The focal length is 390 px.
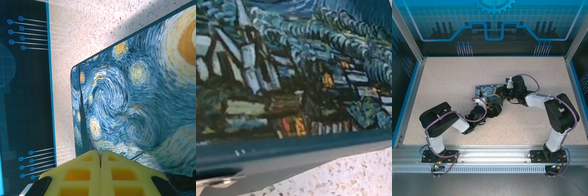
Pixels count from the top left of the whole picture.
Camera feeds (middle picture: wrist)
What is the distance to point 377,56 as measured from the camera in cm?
10.2

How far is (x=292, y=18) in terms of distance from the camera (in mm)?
81

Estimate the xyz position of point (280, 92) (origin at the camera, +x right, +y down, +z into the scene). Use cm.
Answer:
(-0.2, -0.1, 7.1)

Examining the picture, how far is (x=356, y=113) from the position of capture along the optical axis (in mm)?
85

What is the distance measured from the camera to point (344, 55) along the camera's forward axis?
3.55 inches

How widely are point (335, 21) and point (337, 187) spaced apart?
120 millimetres

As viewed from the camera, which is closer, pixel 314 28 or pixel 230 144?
pixel 230 144

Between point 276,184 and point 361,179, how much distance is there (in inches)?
2.52

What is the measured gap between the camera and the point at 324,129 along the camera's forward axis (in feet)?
0.25

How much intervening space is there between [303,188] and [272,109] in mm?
116

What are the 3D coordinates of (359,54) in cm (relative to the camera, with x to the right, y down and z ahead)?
(1.6, -1.1, 9.5)

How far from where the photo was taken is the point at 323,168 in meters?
0.19

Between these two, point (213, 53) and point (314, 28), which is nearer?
point (213, 53)

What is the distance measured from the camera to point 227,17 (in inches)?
2.67

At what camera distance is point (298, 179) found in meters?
0.18
